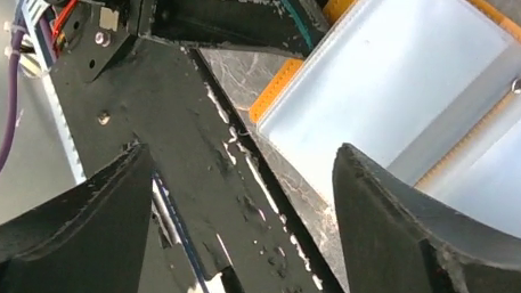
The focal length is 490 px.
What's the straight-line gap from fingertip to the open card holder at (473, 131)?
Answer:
Approximately 9.8 centimetres
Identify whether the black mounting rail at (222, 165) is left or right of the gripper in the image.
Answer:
Left
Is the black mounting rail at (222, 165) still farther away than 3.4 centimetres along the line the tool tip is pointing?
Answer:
Yes
